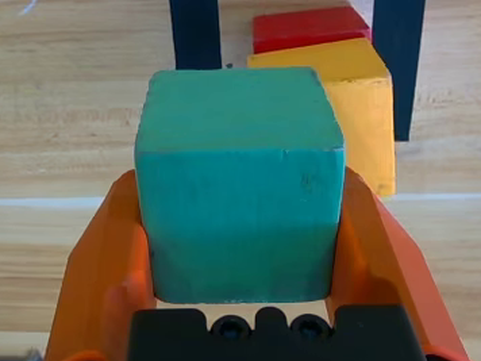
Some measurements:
the cube span across (m):
0.04
depth to the cube (m):
0.11
